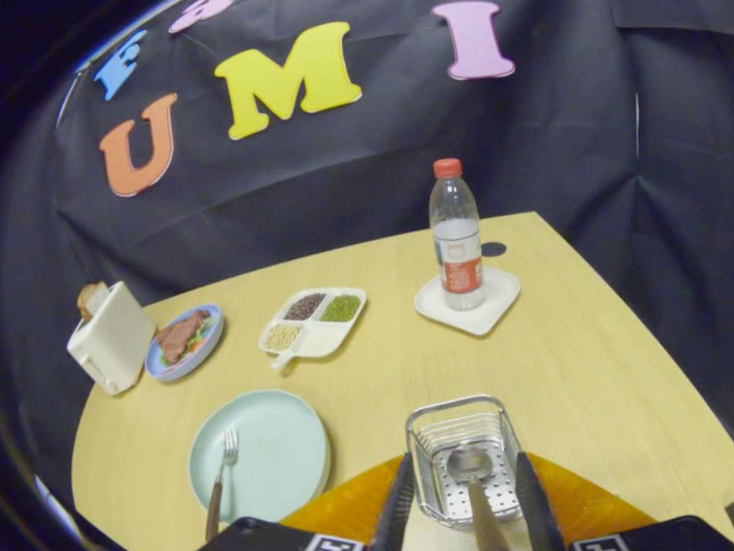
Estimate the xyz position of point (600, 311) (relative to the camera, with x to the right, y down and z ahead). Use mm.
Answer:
(306, 50, 362)

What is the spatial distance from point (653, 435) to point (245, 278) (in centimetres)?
85.3

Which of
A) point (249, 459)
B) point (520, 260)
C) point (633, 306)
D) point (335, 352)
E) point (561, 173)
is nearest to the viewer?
point (249, 459)

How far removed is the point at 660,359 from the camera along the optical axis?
26.0cm

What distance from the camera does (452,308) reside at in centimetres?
45.7

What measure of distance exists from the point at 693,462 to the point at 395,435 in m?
0.311

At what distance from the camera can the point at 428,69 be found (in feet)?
2.213

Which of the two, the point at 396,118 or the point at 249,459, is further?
the point at 396,118

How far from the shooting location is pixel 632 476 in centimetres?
16.7

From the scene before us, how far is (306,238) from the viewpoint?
910 mm

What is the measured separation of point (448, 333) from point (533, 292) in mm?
149

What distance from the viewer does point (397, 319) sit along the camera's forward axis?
1.602ft

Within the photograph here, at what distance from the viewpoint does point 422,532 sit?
0.655 ft

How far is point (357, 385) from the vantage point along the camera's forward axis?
39.5cm

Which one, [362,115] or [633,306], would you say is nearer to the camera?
[362,115]

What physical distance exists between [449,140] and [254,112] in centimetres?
52.7

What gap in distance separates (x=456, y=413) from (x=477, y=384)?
4.8cm

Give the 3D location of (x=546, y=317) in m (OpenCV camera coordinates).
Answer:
(0.235, 0.060, 0.391)

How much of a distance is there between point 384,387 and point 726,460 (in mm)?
402

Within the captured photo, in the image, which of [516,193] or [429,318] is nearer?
[429,318]

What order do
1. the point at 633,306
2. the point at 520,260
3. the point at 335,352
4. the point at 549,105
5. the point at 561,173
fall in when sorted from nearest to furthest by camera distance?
the point at 335,352 → the point at 520,260 → the point at 549,105 → the point at 561,173 → the point at 633,306

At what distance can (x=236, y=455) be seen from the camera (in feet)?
1.090

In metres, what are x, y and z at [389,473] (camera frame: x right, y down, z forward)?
(0.003, 0.093, 0.116)
